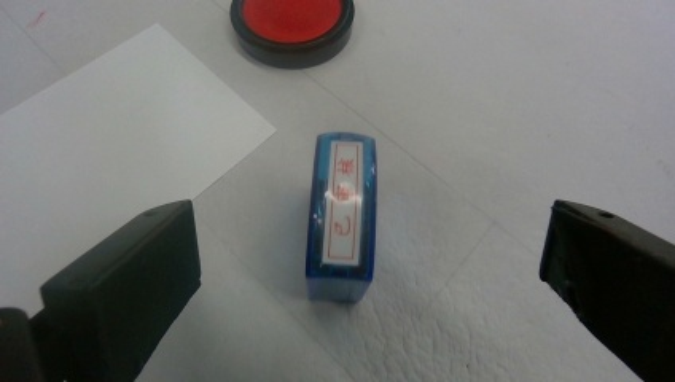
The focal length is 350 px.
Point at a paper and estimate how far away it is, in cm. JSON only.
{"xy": [120, 142], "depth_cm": 17.1}
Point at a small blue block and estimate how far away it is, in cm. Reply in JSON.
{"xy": [343, 207], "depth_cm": 9.8}
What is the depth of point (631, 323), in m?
0.068
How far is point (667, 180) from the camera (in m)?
0.171
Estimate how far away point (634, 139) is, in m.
0.179
